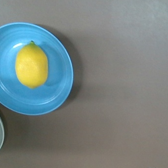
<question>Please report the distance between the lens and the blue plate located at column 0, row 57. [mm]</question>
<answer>Around 403 mm.</answer>
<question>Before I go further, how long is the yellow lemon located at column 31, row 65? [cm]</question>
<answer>Around 9.0 cm.</answer>
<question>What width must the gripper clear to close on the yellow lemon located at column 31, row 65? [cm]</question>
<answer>Around 5.8 cm.</answer>
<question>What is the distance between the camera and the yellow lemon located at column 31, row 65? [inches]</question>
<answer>Around 14.0 in.</answer>
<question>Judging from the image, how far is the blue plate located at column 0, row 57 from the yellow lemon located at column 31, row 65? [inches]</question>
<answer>Around 4.0 in.</answer>
